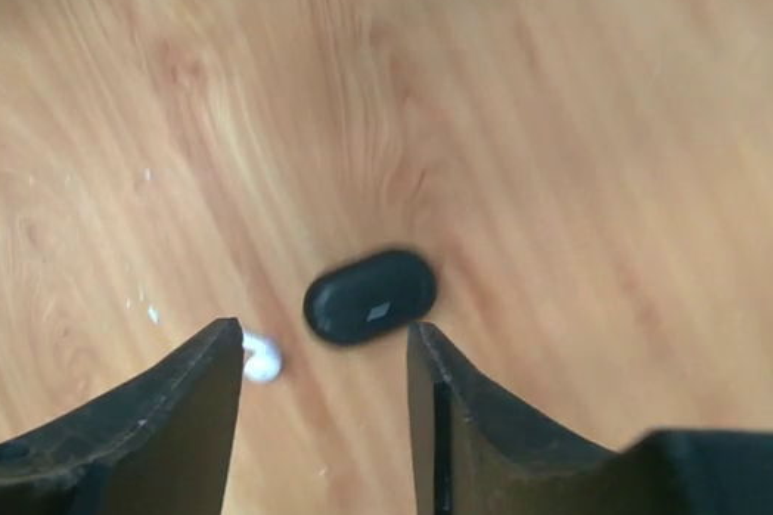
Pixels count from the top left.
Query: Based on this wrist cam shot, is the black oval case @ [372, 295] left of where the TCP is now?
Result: No
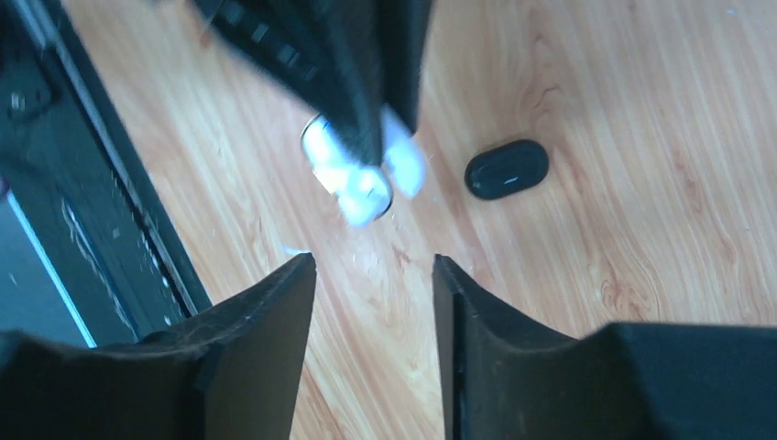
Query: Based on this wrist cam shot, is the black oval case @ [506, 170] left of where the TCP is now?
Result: No
